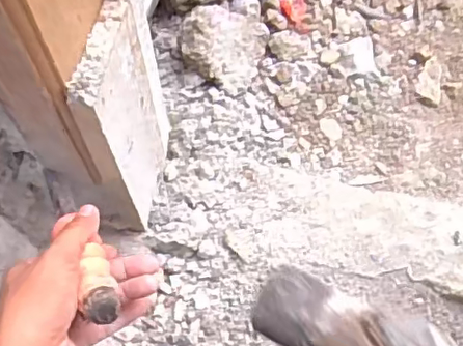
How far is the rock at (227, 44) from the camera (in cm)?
75.1
